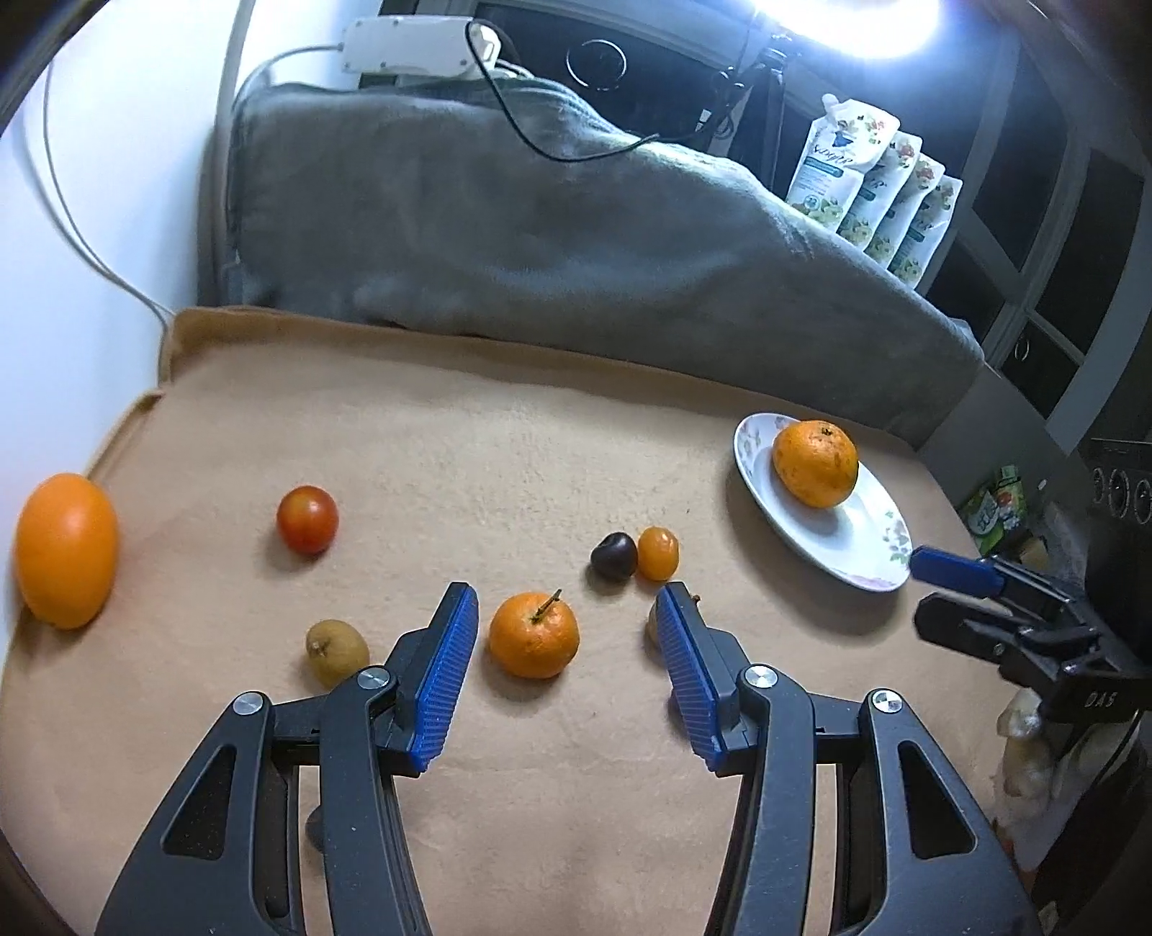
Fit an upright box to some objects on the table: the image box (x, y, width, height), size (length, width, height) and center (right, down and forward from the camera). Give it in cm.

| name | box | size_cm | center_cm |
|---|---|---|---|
| large orange fruit | [488, 591, 92, 88] | [3.5, 2.9, 2.7] | [-1.8, 7.1, 17.0] |
| red tomato | [276, 485, 62, 71] | [2.8, 2.6, 2.3] | [-12.4, 2.6, 17.7] |
| dark purple fruit | [590, 532, 48, 50] | [2.2, 1.9, 1.6] | [1.9, 4.7, 22.0] |

